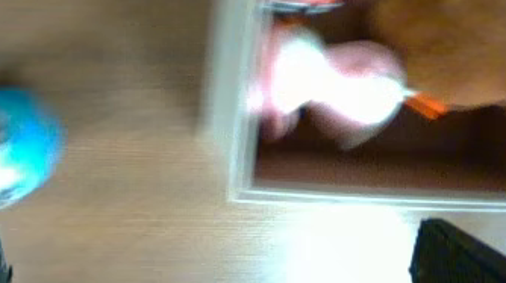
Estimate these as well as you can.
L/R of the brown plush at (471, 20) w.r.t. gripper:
right
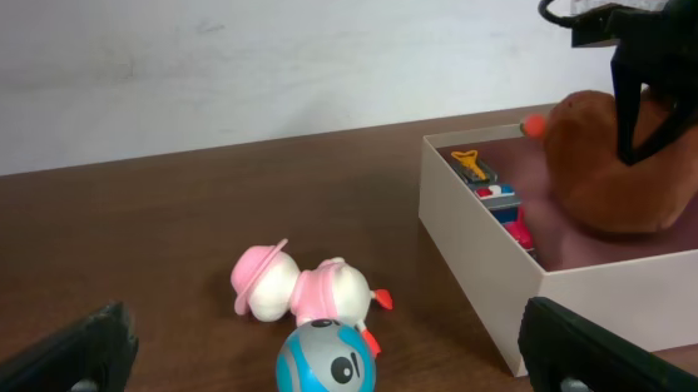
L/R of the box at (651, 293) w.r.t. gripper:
right
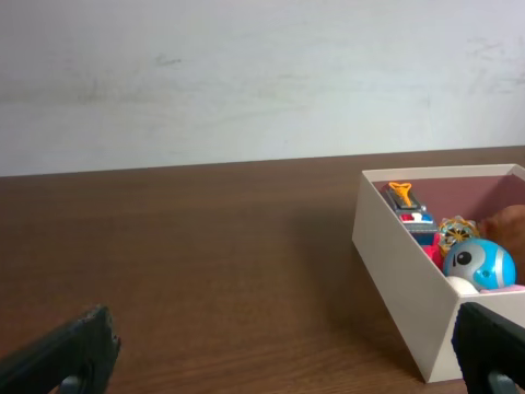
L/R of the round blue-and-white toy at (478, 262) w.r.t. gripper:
right
